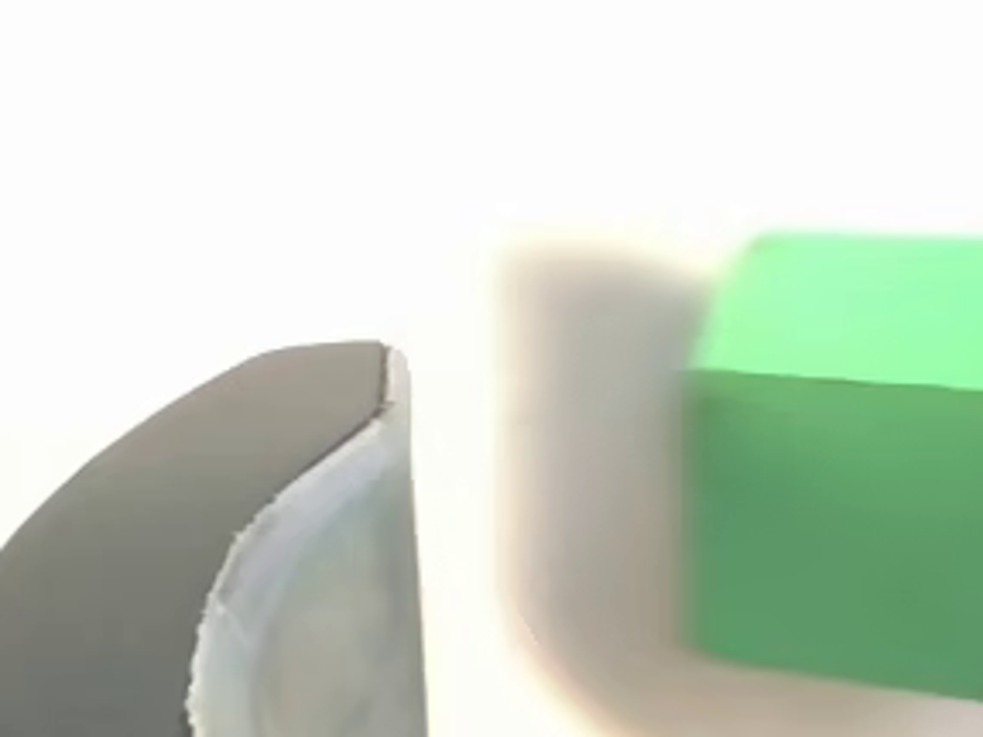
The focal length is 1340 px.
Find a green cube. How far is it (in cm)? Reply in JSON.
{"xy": [892, 392], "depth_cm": 13.9}
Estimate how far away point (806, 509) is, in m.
0.148
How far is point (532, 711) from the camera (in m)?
0.232
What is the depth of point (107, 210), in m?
0.210
